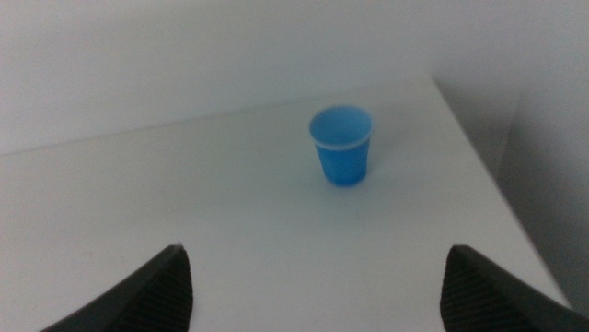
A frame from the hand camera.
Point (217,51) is 4 inches above the tabletop.
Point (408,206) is 0 inches above the tabletop.
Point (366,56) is 2 inches above the tabletop.
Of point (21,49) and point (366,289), point (366,289) is lower.
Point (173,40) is 5 inches above the tabletop.
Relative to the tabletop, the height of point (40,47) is 6 inches.
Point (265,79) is 2 inches above the tabletop.
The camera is 14 inches above the tabletop.
